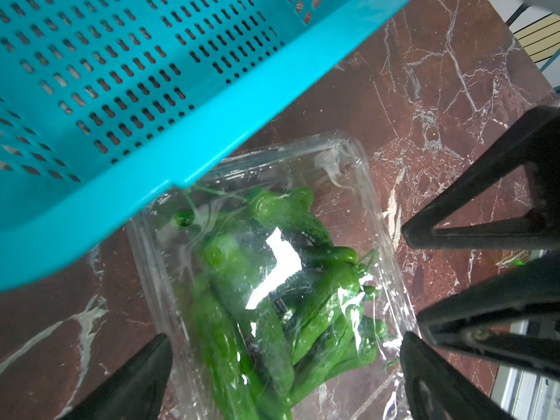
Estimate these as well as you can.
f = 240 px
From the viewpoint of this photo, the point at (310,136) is 20.8 centimetres away.
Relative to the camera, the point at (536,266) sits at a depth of 6.7 centimetres.
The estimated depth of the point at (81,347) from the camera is 14.3 centimetres.
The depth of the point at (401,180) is 23.5 centimetres.
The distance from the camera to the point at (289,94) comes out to 8.6 centimetres.
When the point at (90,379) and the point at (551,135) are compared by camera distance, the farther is the point at (90,379).
